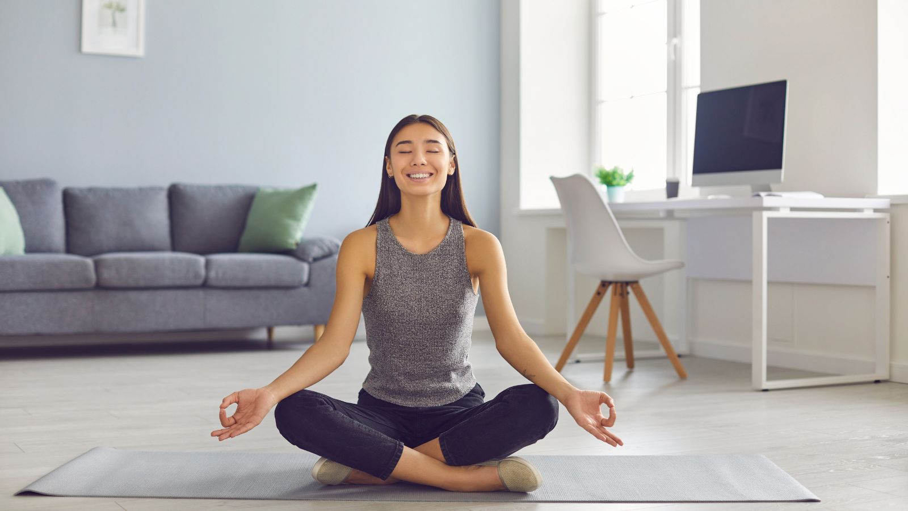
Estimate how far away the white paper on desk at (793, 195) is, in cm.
321.3
